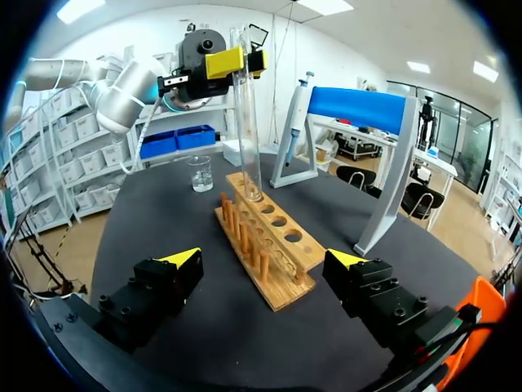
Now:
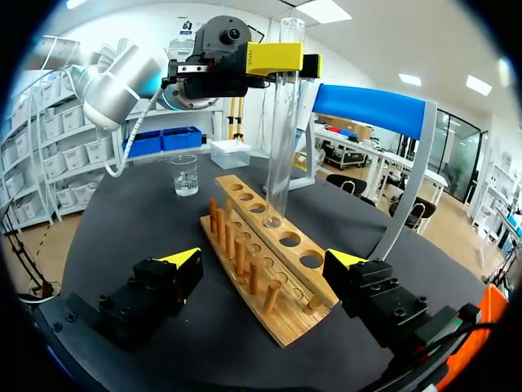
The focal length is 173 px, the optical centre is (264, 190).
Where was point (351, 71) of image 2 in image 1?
[359, 61]
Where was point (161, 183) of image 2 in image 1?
[176, 182]
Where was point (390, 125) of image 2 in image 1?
[372, 122]
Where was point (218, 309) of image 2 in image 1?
[226, 280]
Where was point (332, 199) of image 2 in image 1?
[334, 191]
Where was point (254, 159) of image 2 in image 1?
[263, 156]
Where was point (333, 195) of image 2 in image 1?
[334, 187]
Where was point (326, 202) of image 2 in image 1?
[326, 192]
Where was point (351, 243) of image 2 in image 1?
[345, 229]
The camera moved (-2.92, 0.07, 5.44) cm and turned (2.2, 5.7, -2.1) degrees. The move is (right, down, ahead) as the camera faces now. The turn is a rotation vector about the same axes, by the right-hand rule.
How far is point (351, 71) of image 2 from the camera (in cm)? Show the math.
In image 1: (359, 61)
Lens distortion: too large to triangulate
Depth ≈ 317.3 cm
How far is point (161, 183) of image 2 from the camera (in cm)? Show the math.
In image 1: (176, 182)
Lens distortion: too large to triangulate
Depth ≈ 42.0 cm
